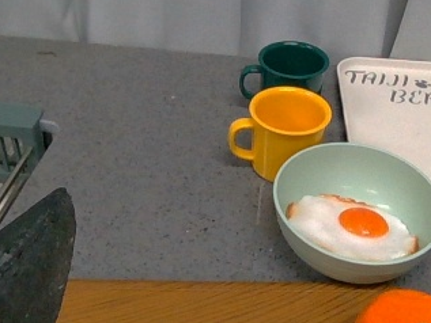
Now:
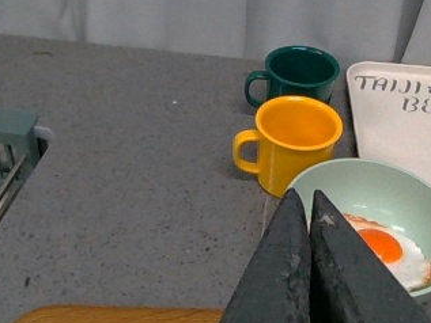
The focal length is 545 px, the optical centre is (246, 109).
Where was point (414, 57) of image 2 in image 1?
[401, 52]
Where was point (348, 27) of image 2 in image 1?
[338, 24]
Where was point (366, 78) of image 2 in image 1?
[356, 72]
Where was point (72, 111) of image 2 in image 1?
[75, 107]
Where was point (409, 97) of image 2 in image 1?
[397, 89]
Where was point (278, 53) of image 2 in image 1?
[270, 48]
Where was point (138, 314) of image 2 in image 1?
[141, 286]
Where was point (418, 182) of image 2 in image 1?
[402, 163]
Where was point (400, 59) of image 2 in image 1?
[388, 54]
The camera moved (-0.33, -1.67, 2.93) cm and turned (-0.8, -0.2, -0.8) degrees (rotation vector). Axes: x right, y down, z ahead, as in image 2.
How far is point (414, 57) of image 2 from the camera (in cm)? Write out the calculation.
In image 1: (401, 52)
Lens distortion: small
Without the rotation = (401, 52) rotated by (0.8, 0.2, 0.8) degrees = (404, 46)
Shift in y = 46 - 57 = -11 px
Pixels from centre = 46 - 109 = -63 px
Depth = (focal length * move down - pixels from centre * move ahead) / shift = (545 * (-1.67) - (-63) * 2.93) / (-11) = (-910.15 - (-184.59)) / (-11) = -725.56 / (-11) = 66.0 cm
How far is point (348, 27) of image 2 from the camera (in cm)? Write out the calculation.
In image 1: (338, 24)
Lens distortion: small
Without the rotation = (338, 24) rotated by (0.8, 0.2, 0.8) degrees = (341, 17)
Shift in y = 17 - 27 = -10 px
Pixels from centre = 17 - 109 = -92 px
Depth = (focal length * move down - pixels from centre * move ahead) / shift = (545 * (-1.67) - (-92) * 2.93) / (-10) = (-910.15 - (-269.56)) / (-10) = -640.59 / (-10) = 64.1 cm
